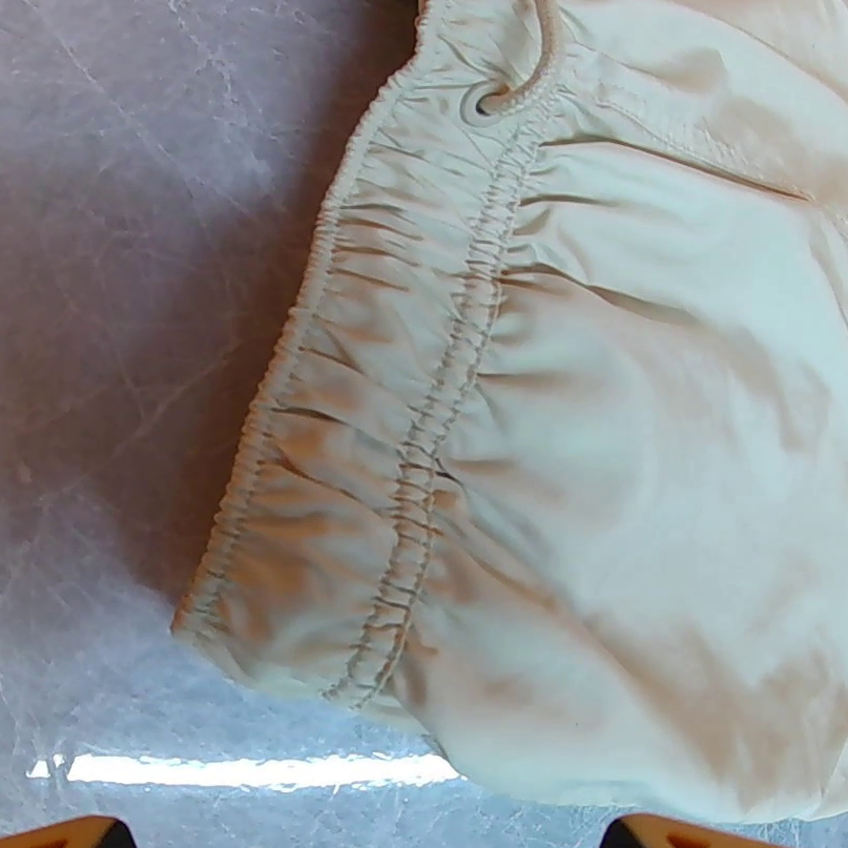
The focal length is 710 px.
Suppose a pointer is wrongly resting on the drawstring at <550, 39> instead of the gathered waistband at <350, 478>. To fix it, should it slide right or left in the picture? left
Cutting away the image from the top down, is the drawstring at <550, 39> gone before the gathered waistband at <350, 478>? yes
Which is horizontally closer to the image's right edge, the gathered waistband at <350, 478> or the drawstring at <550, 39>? the drawstring
